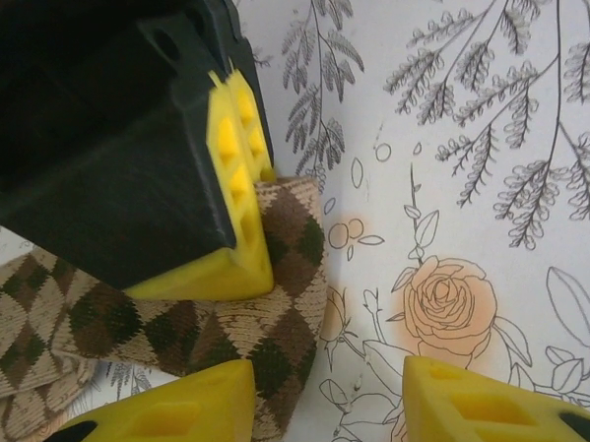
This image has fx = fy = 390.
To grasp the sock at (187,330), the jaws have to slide left.
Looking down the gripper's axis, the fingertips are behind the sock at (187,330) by 0.042 m.
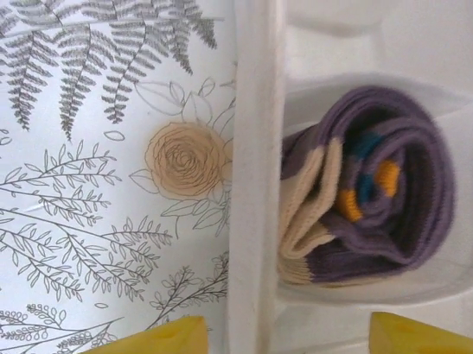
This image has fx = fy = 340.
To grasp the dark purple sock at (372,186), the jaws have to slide right.
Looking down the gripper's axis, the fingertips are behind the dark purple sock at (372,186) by 0.028 m.
